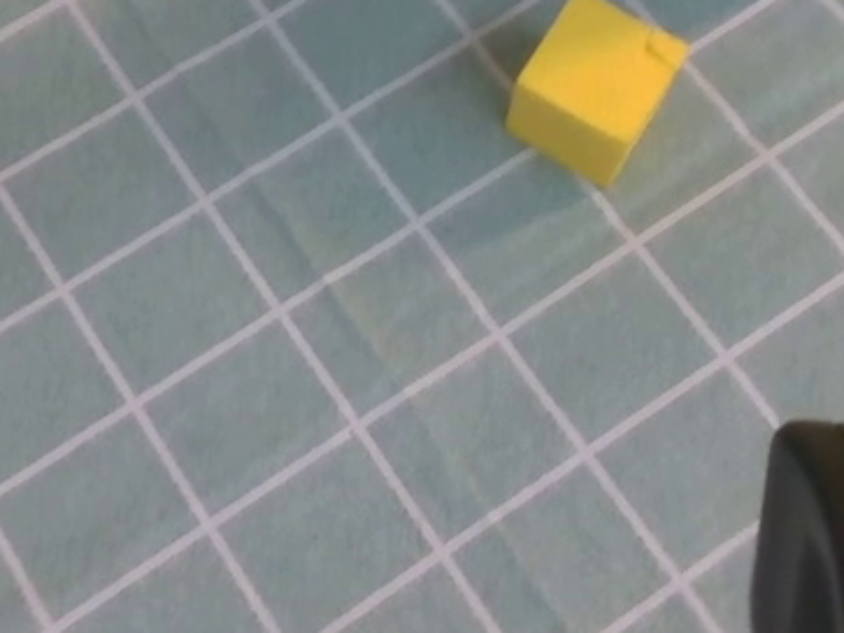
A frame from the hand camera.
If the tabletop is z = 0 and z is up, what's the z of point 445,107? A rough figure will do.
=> 0.00 m.
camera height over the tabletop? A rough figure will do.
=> 0.39 m.
